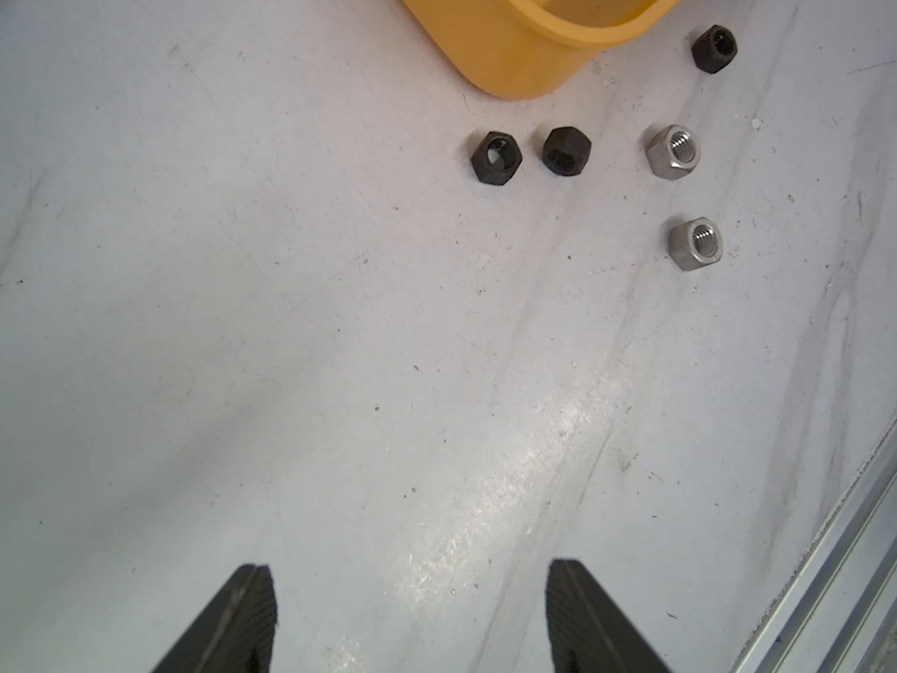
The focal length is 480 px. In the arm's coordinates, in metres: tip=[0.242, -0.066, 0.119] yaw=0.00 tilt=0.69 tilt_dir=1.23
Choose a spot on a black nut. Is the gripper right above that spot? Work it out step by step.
Black nut: at (494, 158)
Going straight down, the gripper lands at: (322, 484)
Gap right in the image ≈ 0.080 m
Gap up in the image ≈ 0.141 m
Image right, in the arm's axes = (cos(yaw), sin(yaw)) = (cos(0.00), sin(0.00)) = (1.000, 0.000)
Image up, in the arm's axes = (-sin(yaw), cos(yaw)) = (0.000, 1.000)
Move = gap right * image right + gap up * image up = 0.080 * (1.000, 0.000) + 0.141 * (0.000, 1.000) = (0.080, 0.141) m
Target = tip + move = (0.242, -0.066) + (0.080, 0.141) = (0.322, 0.075) m
Length of the move = sqrt(0.080^2 + 0.141^2) = 0.162 m
Lined up (within 0.02 m)? 0.162 >= 0.02, so no
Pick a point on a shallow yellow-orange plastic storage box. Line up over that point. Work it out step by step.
Shallow yellow-orange plastic storage box: at (518, 19)
Going straight down, the gripper lands at: (322, 484)
Gap right in the image ≈ 0.061 m
Gap up in the image ≈ 0.164 m
Image right, in the arm's axes = (cos(yaw), sin(yaw)) = (cos(0.00), sin(0.00)) = (1.000, 0.000)
Image up, in the arm's axes = (-sin(yaw), cos(yaw)) = (0.000, 1.000)
Move = gap right * image right + gap up * image up = 0.061 * (1.000, 0.000) + 0.164 * (0.000, 1.000) = (0.061, 0.164) m
Target = tip + move = (0.242, -0.066) + (0.061, 0.164) = (0.303, 0.098) m
Length of the move = sqrt(0.061^2 + 0.164^2) = 0.175 m
Lined up to begin with (within 0.02 m)? 0.175 >= 0.02, so no
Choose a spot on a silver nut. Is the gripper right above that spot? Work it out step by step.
Silver nut: at (674, 150)
Going straight down, the gripper lands at: (322, 484)
Gap right in the image ≈ 0.186 m
Gap up in the image ≈ 0.157 m
Image right, in the arm's axes = (cos(yaw), sin(yaw)) = (cos(0.00), sin(0.00)) = (1.000, 0.000)
Image up, in the arm's axes = (-sin(yaw), cos(yaw)) = (0.000, 1.000)
Move = gap right * image right + gap up * image up = 0.186 * (1.000, 0.000) + 0.157 * (0.000, 1.000) = (0.186, 0.157) m
Target = tip + move = (0.242, -0.066) + (0.186, 0.157) = (0.428, 0.091) m
Length of the move = sqrt(0.186^2 + 0.157^2) = 0.243 m
Lined up (within 0.02 m)? 0.243 >= 0.02, so no
